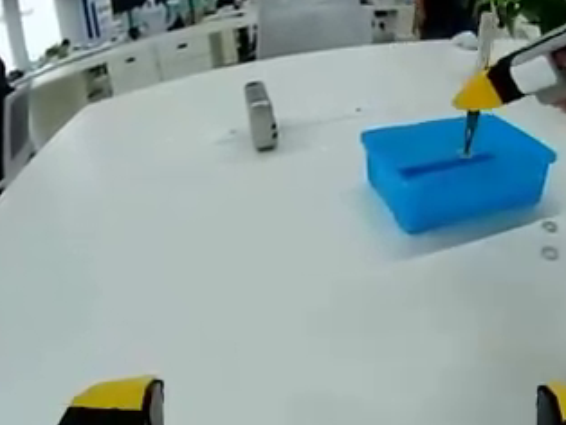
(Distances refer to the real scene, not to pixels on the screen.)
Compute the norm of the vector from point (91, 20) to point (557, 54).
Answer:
About 20.8 ft.
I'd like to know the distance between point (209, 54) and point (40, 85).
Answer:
About 5.2 ft.
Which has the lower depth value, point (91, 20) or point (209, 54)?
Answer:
Point (209, 54).
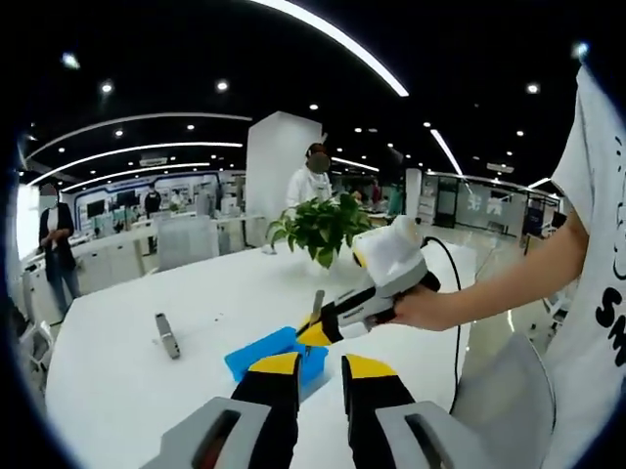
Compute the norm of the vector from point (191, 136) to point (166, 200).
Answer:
About 5.9 ft.
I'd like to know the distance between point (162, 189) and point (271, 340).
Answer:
About 17.5 ft.
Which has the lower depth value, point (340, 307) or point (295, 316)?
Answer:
Point (340, 307).
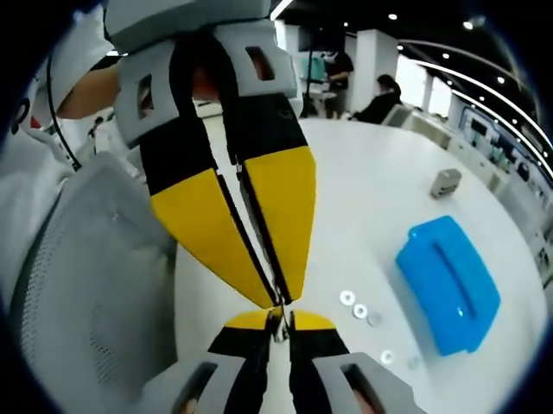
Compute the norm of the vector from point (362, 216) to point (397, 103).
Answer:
About 4.9 ft.
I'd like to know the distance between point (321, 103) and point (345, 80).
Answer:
About 1.5 ft.
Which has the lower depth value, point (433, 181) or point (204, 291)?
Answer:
Point (204, 291).
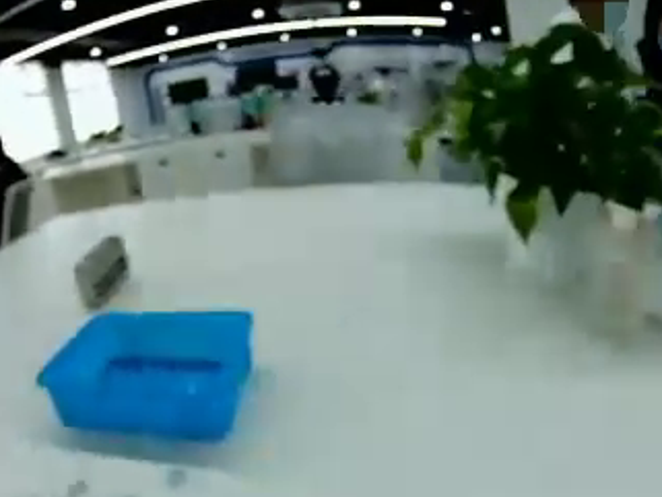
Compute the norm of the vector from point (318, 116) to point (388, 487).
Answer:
About 4.8 ft.
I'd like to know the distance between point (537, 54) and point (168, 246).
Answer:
About 2.2 ft.
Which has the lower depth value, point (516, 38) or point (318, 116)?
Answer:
Point (318, 116).
